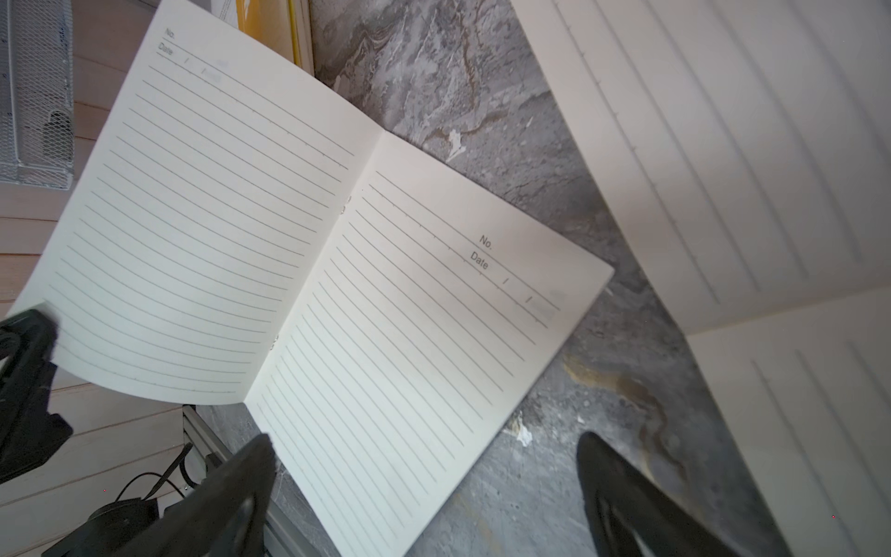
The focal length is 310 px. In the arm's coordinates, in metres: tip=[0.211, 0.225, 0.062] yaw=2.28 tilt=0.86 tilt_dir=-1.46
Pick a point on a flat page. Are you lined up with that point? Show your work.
Flat page: pixel (409, 313)
Going straight down, the gripper lands at: (513, 402)
Gap right in the picture ~ -0.059 m
Gap up in the picture ~ 0.030 m
Picture right, in the arm's axes = (cos(yaw), sin(yaw)) = (cos(2.28), sin(2.28)) = (-0.651, 0.759)
Picture up, in the arm's axes = (-sin(yaw), cos(yaw)) = (-0.759, -0.651)
Move = gap right * picture right + gap up * picture up = -0.059 * (-0.651, 0.759) + 0.030 * (-0.759, -0.651) = (0.016, -0.064) m
New position = tip + move = (0.211, 0.225) + (0.016, -0.064) = (0.227, 0.161) m
Distance to move = sqrt(0.016**2 + (-0.064)**2) = 0.066 m
Lined up (within 0.02 m)? 0.066 >= 0.02, so no
